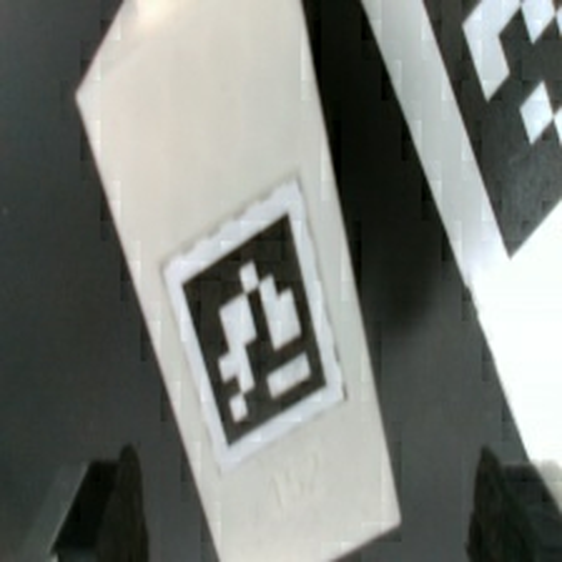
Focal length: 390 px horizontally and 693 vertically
Looking at the point at column 513, row 447 and the point at column 395, row 94, what sits nearer the lens is the point at column 395, row 94.
The camera is separated from the point at column 513, row 242 by 10 cm.
The point at column 23, row 412 and the point at column 101, row 119 differ in depth, and the closer of them is the point at column 101, row 119.
The point at column 244, row 38 appears at a camera distance of 6 cm.
The distance separating the point at column 101, row 119 and the point at column 513, row 447 is roughly 12 cm.
The range from the camera to the point at column 355, row 227 is 10 cm.
